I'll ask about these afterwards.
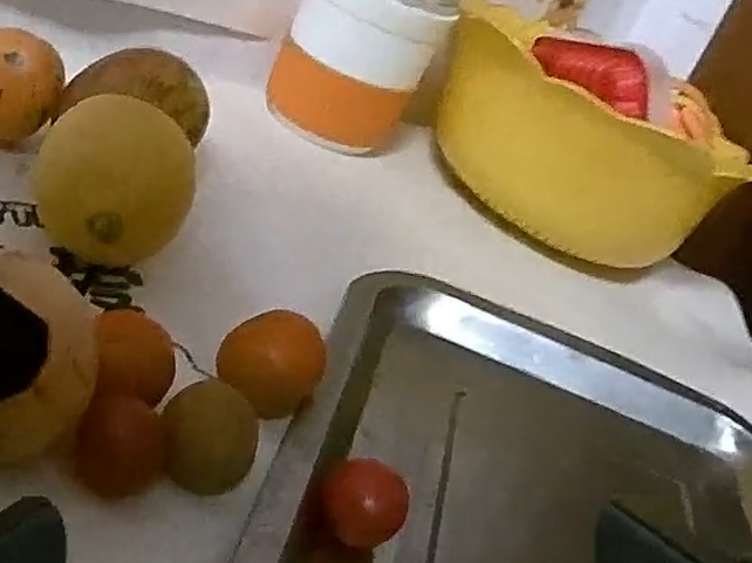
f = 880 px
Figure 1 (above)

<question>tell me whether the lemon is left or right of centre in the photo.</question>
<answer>left</answer>
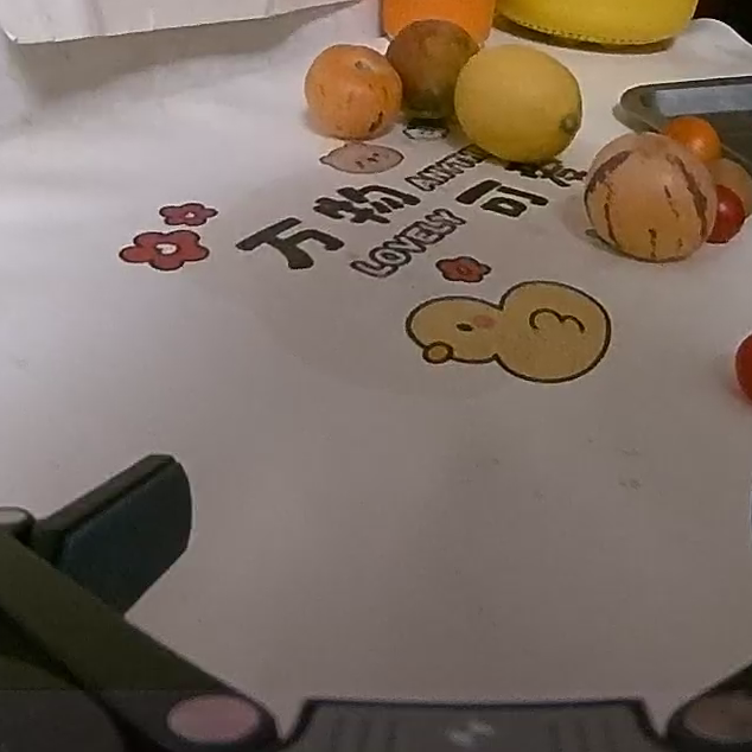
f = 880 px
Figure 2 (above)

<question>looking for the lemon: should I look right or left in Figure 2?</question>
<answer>right</answer>
